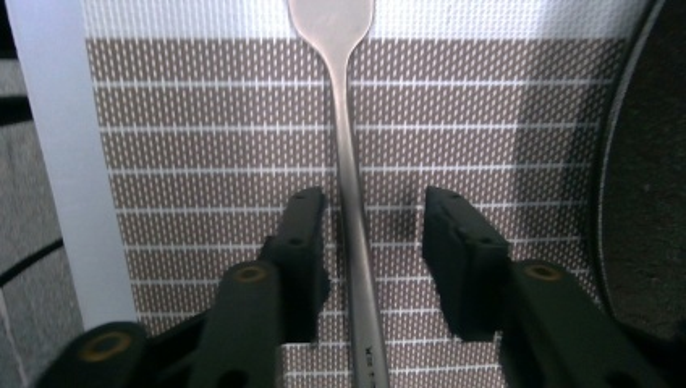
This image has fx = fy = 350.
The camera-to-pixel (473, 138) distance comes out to 11.0 cm.
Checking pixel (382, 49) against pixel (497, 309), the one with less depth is pixel (497, 309).
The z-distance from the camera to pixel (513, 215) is 11.9 cm.
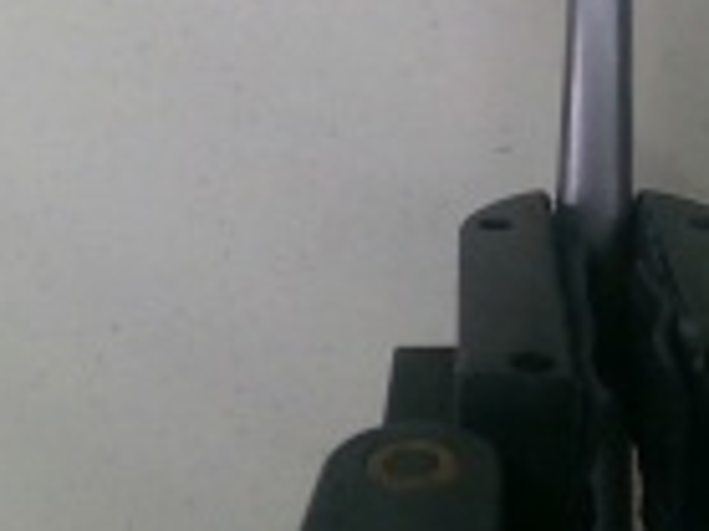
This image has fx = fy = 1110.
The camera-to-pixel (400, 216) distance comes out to 12.8 cm.
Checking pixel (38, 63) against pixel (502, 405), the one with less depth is pixel (502, 405).
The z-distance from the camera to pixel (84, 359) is 14.9 cm.
